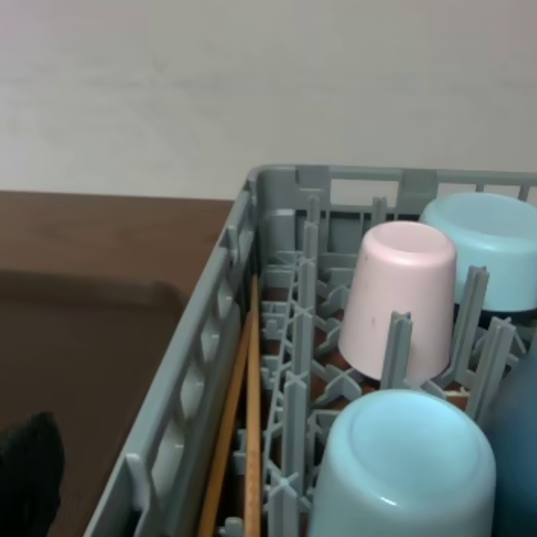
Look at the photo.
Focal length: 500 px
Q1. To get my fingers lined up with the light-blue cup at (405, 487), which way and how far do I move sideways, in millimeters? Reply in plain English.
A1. The left/right displacement of the light-blue cup at (405, 487) relative to the tool tip is 36 millimeters to the right.

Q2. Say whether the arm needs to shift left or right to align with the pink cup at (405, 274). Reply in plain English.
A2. In this image, the pink cup at (405, 274) sits on the gripper's right.

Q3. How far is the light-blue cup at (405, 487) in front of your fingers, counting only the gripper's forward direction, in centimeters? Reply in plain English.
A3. For the fingertips to be even with the light-blue cup at (405, 487), the arm must advance 4.0 centimeters.

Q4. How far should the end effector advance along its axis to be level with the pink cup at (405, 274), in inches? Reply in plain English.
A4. Measured along the approach axis, the fingertips are short of the pink cup at (405, 274) by 7.3 inches.

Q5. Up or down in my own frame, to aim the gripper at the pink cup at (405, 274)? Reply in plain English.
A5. In gripper coordinates, the vertical direction toward the pink cup at (405, 274) is down.

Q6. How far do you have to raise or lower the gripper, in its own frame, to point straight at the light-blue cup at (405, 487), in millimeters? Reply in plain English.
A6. The TCP, moving up or down in the gripper frame to center on the light-blue cup at (405, 487), needs to go 54 millimeters down.

